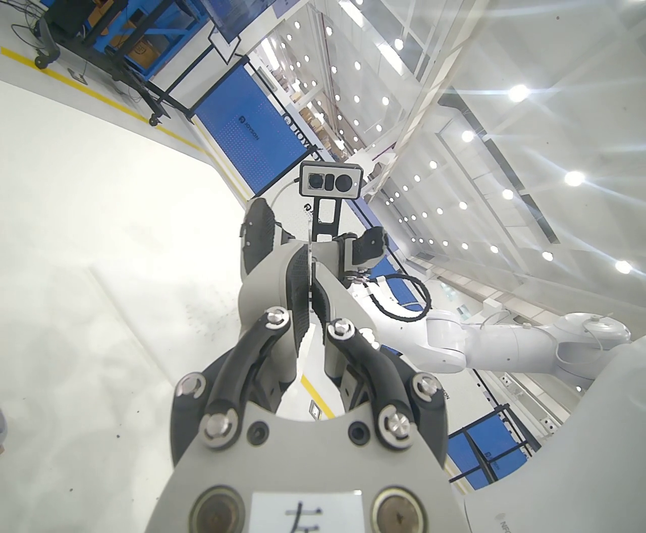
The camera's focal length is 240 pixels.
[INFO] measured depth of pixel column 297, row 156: 327.6 centimeters.
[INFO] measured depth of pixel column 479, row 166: 433.2 centimeters.
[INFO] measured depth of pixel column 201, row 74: 292.7 centimeters.
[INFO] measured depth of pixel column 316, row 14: 415.2 centimeters.
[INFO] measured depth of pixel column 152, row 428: 20.4 centimeters.
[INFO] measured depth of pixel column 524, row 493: 27.1 centimeters.
